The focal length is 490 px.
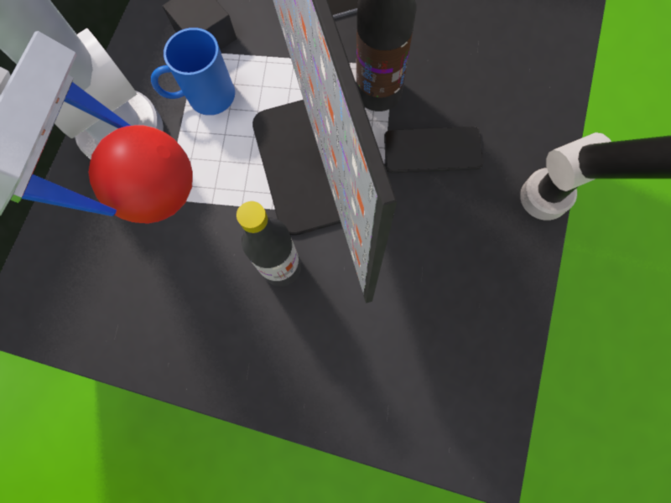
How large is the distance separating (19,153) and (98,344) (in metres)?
0.45

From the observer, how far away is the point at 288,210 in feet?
2.44

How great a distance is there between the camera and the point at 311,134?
0.78m

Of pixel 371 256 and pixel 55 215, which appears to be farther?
pixel 55 215

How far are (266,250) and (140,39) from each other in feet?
1.73

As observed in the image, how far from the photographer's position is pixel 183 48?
0.75 meters

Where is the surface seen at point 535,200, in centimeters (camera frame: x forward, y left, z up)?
(71.2, -29.1, 7.4)

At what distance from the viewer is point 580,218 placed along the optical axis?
149.3 centimetres

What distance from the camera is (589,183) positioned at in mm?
1522

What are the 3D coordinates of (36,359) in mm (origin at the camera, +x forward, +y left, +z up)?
(707, 432, -156)

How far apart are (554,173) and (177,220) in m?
0.55

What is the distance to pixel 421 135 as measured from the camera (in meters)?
0.77

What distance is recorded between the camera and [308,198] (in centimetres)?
74.9

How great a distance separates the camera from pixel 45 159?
1021 millimetres

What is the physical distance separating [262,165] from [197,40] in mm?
208

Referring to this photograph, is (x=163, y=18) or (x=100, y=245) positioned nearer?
(x=100, y=245)

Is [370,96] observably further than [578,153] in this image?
Yes
